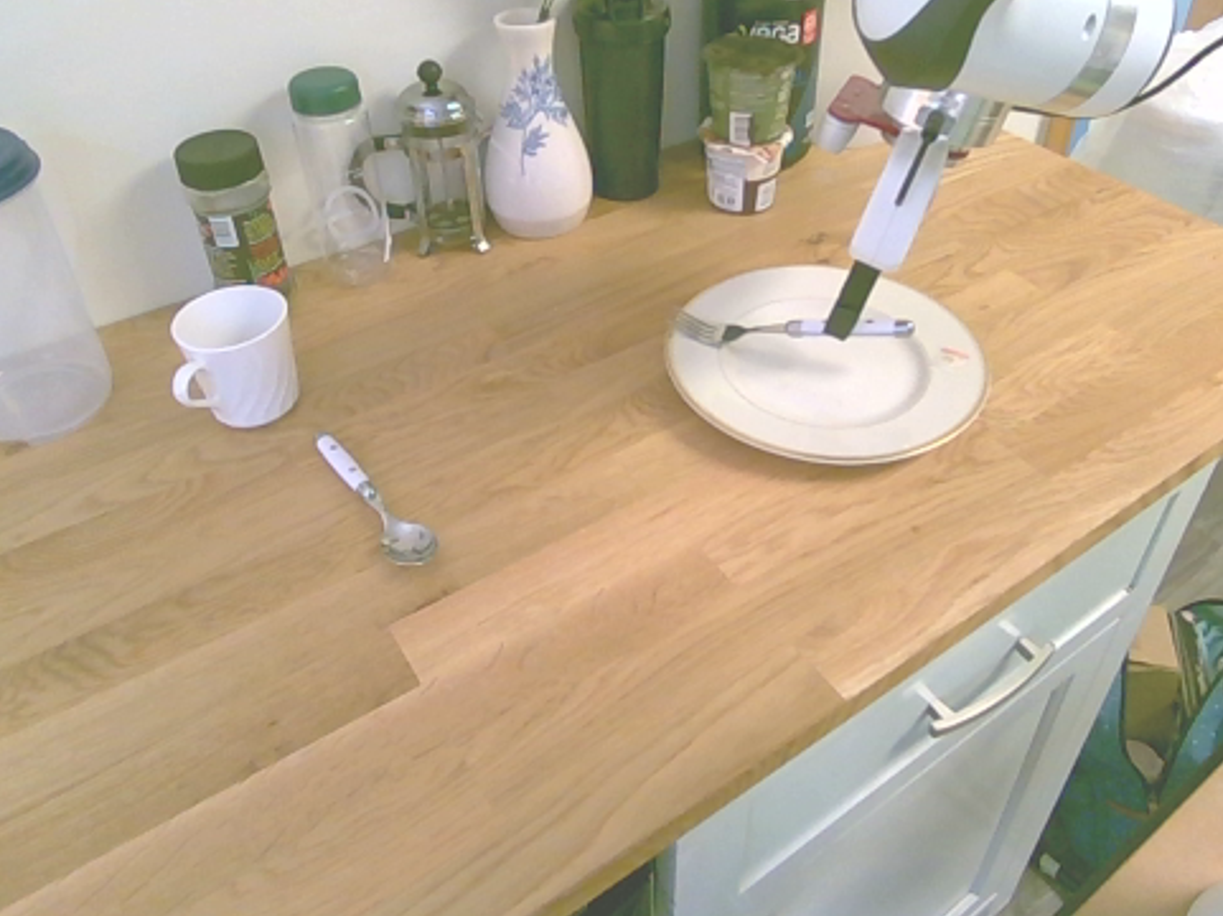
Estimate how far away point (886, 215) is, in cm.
63.3
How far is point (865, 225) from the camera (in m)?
0.640
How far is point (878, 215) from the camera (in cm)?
63.5
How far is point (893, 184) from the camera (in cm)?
62.7
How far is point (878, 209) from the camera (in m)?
0.634
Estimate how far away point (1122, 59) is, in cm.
53.5
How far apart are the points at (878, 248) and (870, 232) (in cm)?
1.1
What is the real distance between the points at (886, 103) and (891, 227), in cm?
9.6
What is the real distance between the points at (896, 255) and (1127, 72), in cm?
16.6
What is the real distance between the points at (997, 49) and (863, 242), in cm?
15.9
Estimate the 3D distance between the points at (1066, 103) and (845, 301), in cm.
24.1
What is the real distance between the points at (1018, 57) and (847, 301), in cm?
26.6
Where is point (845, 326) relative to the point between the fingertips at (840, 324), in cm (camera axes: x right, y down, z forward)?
0.2, 0.2, -1.1
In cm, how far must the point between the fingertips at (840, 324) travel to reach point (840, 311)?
2.0
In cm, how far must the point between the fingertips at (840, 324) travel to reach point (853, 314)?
2.3
